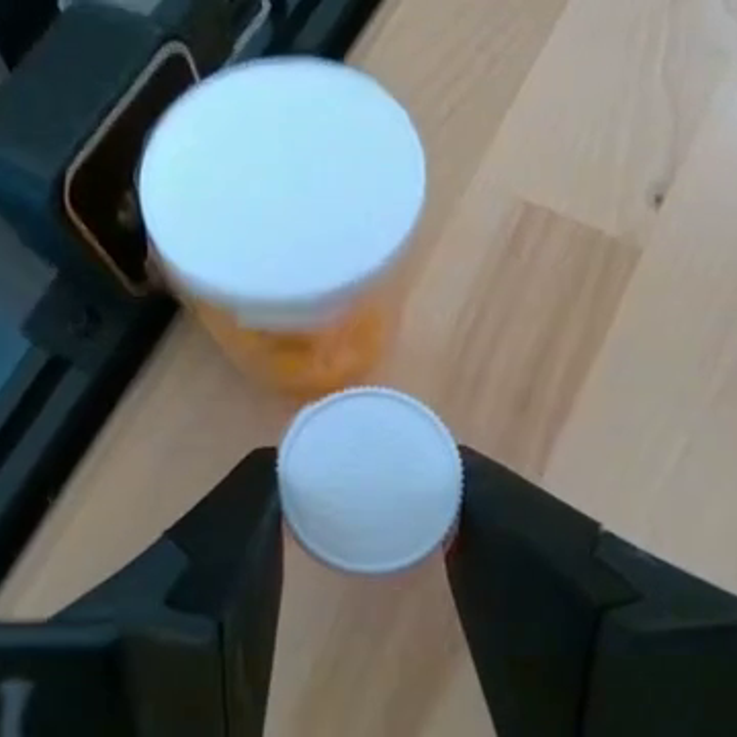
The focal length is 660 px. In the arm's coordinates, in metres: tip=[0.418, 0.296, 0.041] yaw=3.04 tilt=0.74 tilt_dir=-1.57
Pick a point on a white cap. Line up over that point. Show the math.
White cap: pixel (371, 475)
Spot straight below the gripper: (373, 474)
Gap right in the image ≈ -0.001 m
Gap up in the image ≈ -0.004 m
Image right, in the arm's axes = (cos(yaw), sin(yaw)) = (cos(3.04), sin(3.04)) = (-0.995, 0.101)
Image up, in the arm's axes = (-sin(yaw), cos(yaw)) = (-0.101, -0.995)
Move = gap right × image right + gap up × image up = -0.001 × (-0.995, 0.101) + (-0.004) × (-0.101, -0.995) = (0.001, 0.004) m
Target = tip + move = (0.418, 0.296) + (0.001, 0.004) = (0.419, 0.300) m
Distance to move = √(0.001² + 0.004²) = 0.004 m
Lined up before the move (within 0.02 m)? 0.004 < 0.02, so yes
